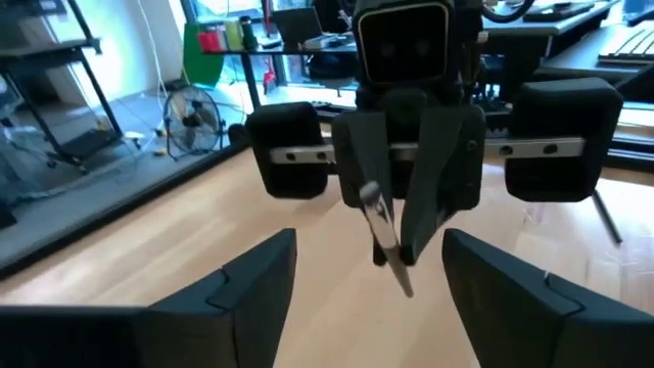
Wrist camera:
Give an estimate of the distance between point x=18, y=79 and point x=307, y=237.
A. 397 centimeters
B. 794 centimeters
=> A
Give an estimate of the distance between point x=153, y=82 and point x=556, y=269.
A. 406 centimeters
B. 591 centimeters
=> B
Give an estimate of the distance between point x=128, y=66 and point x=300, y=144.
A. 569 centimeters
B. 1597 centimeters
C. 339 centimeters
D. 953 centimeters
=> A
